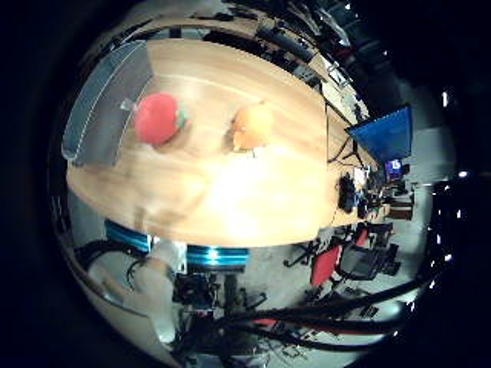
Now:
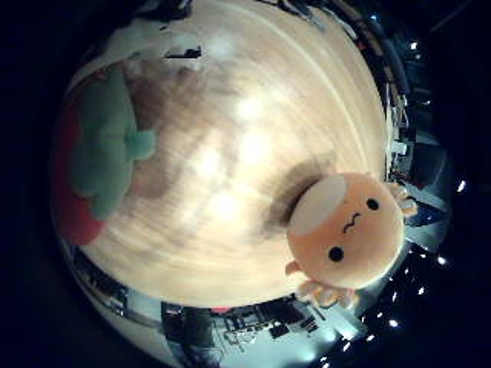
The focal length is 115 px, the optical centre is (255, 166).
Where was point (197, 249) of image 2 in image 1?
[200, 156]
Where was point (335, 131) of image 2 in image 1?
[245, 105]
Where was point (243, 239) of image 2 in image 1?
[218, 150]
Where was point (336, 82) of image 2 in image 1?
[240, 88]
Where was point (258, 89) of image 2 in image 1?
[209, 103]
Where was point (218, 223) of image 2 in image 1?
[207, 142]
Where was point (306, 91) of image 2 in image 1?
[225, 98]
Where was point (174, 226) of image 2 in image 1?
[191, 146]
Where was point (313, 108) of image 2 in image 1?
[230, 101]
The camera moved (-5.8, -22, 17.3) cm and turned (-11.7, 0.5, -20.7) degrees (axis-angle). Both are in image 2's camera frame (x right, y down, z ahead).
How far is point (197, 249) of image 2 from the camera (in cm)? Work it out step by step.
Match in image 1: (200, 156)
Lens distortion: too large to triangulate
Depth ≈ 9.7 cm
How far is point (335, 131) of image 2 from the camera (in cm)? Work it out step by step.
Match in image 1: (245, 105)
Lens distortion: too large to triangulate
Depth ≈ 13.2 cm
